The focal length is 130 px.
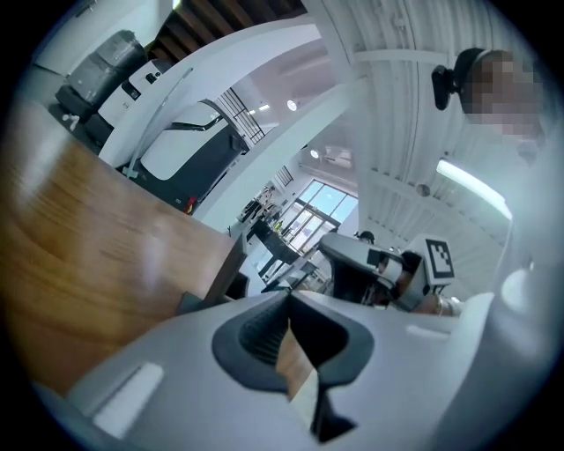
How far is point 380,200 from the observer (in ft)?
7.951

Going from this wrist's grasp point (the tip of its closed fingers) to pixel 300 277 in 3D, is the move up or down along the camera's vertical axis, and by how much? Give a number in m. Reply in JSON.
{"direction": "down", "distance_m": 0.703}

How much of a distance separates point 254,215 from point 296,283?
218.5 centimetres

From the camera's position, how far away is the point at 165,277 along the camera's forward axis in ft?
0.594

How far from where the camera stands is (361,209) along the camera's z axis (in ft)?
9.648

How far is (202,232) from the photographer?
1.422ft

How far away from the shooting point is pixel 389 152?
1.504 m

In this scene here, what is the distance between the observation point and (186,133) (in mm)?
787

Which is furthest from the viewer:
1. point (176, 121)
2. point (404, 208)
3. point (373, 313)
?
point (404, 208)

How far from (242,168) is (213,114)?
0.595 metres

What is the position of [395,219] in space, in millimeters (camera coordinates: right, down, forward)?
(2471, -128, 2434)

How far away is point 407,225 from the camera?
7.271ft

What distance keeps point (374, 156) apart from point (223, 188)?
229.0 centimetres

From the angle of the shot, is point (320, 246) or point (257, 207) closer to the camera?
point (320, 246)

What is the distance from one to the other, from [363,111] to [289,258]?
2028 mm

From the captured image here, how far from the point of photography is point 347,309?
0.068 meters

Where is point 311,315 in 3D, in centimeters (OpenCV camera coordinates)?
(1.8, 5.9, 7.5)

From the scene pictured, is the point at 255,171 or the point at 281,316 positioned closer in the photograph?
the point at 281,316

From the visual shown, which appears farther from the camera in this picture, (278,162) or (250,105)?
(250,105)

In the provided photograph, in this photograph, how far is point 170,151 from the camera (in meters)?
0.779

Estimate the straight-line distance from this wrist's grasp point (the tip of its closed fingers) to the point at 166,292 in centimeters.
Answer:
21.3

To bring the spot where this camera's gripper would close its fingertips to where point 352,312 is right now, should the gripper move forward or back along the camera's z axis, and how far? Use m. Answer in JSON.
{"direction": "back", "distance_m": 0.045}

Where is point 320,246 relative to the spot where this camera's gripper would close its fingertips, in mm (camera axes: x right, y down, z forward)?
(39, -27, 56)

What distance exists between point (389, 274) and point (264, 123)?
5.508 m

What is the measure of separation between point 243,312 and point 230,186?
881 mm

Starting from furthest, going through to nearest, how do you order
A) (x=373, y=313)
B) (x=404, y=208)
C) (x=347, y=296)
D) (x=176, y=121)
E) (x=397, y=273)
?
(x=404, y=208) > (x=176, y=121) > (x=347, y=296) > (x=397, y=273) > (x=373, y=313)

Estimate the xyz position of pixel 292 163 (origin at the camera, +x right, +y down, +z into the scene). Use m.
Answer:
(0.383, -2.737, 5.516)
